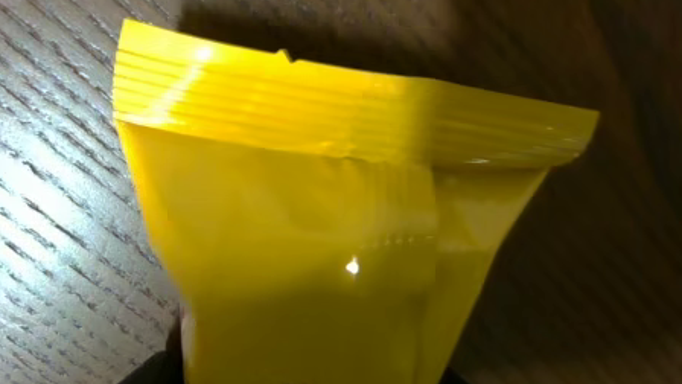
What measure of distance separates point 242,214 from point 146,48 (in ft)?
0.097

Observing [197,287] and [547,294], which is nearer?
[197,287]

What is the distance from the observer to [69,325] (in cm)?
8.8

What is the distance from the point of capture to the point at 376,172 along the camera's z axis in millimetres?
83

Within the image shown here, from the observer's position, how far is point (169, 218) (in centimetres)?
7.8

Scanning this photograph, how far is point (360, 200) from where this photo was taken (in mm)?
80

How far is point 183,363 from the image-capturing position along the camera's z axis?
86mm

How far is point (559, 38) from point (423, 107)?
0.088 feet

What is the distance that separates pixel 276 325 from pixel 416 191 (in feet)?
0.103

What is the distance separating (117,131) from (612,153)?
0.088 meters

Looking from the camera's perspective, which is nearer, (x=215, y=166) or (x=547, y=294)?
(x=215, y=166)

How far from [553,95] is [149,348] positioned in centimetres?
8.7

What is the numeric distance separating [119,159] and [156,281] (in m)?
0.023

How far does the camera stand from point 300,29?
8.0cm

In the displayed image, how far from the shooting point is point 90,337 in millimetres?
89

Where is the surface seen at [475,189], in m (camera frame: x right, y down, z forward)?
(0.023, 0.000, 0.089)

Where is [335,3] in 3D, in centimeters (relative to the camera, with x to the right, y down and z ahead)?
(-0.1, -3.0, 8.0)

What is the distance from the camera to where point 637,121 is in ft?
0.308

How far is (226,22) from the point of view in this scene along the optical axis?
78mm

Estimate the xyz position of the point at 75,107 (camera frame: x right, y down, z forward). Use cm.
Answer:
(-4.3, -1.4, 7.7)
